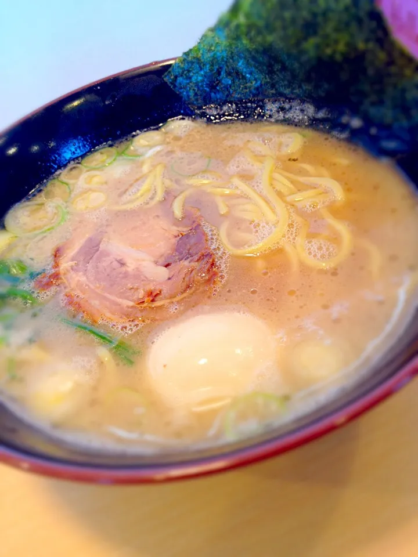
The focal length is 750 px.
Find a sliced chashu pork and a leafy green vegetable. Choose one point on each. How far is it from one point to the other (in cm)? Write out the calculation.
Sliced chashu pork: at (133, 265), depth ≈ 31.1 cm
Leafy green vegetable: at (105, 340), depth ≈ 28.6 cm
Offset across the image ≈ 3.0 cm
Depth offset = 31.1 - 28.6 = 2.5 cm
Straight-line distance = sqrt(offset across the image^2 + depth offset^2) = sqrt(3.0^2 + 2.5^2) = 3.9 cm
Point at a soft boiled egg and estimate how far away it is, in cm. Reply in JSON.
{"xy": [210, 358], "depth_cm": 27.1}
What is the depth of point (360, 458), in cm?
25.4
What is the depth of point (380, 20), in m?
0.276
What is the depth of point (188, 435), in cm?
25.2
